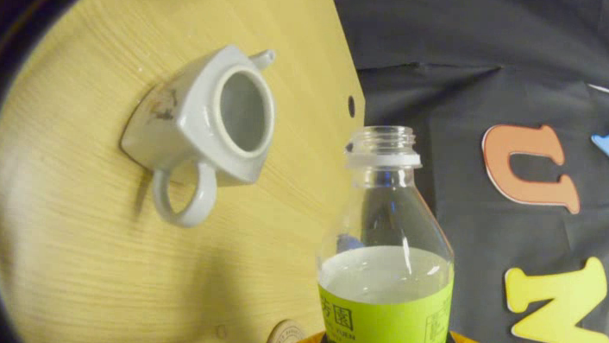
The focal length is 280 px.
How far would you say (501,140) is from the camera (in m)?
0.611

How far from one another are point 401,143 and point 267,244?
236 millimetres

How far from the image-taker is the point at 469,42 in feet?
2.409

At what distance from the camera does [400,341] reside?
8.1 cm

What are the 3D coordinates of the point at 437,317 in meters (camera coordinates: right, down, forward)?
(0.049, 0.065, 0.085)

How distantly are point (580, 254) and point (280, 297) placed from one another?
668 mm

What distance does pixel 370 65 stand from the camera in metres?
0.938

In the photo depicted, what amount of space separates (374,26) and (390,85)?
24.4cm

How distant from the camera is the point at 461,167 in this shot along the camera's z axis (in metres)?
0.594

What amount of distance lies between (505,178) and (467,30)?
1.910ft

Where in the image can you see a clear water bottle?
(386, 302)

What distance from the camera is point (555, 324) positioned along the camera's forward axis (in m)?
0.306

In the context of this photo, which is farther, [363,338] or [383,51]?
[383,51]

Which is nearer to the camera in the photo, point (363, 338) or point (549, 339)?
point (363, 338)

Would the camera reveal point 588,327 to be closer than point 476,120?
Yes

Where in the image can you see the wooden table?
(97,286)

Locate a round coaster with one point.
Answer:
(285, 337)

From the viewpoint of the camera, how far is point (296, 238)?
361 mm

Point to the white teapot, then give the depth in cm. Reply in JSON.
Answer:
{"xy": [210, 126], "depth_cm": 11.9}

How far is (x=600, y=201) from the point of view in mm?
420

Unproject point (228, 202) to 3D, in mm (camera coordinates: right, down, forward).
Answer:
(-73, 30, 253)
